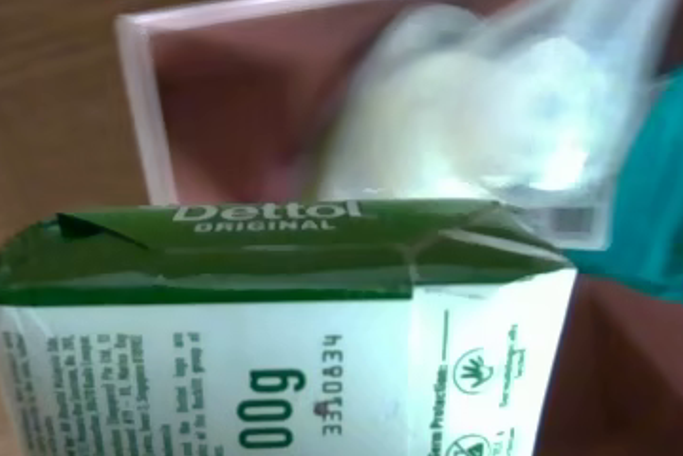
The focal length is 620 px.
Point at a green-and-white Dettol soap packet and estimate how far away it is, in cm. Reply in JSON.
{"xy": [272, 361], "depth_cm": 5.7}
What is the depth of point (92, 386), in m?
0.058
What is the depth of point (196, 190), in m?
0.263
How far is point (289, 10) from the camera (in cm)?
18.5
